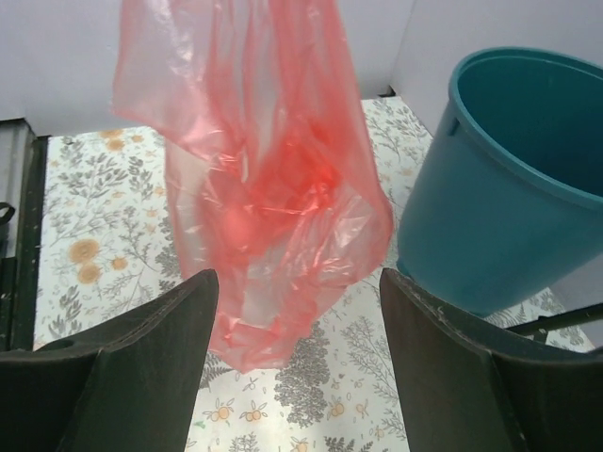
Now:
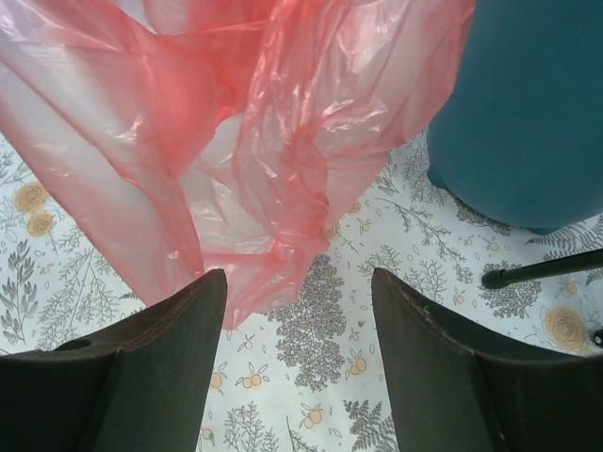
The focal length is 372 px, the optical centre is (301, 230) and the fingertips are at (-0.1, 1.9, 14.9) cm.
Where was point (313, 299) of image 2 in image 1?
[305, 354]
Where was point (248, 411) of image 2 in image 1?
[248, 440]
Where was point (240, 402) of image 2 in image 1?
[243, 432]
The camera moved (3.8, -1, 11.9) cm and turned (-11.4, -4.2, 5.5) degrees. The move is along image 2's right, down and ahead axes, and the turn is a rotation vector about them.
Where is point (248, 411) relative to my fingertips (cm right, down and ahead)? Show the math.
Match in image 1: (248, 440)
Lens distortion: small
Without the rotation = (248, 440) rotated by (11.4, 4.2, -5.5) degrees = (294, 353)
Parallax in y = 353 - 411 = -58 px
Pixels from centre = 353 - 230 = 123 px
Depth = (focal length * move down - pixels from centre * move ahead) / parallax = (372 * (-1) - 123 * 11.9) / (-58) = (-372 - 1463.7) / (-58) = -1835.7 / (-58) = 31.7 cm
Right of the camera: about -4.6 cm
Down from the camera: about 15.5 cm
From the fingertips = (right, down, depth) - fingertips = (-4.6, 15.5, 31.7) - (-0.1, 1.9, 14.9) = (-4.5, 13.6, 16.8) cm
Is that point where the fingertips would close? no
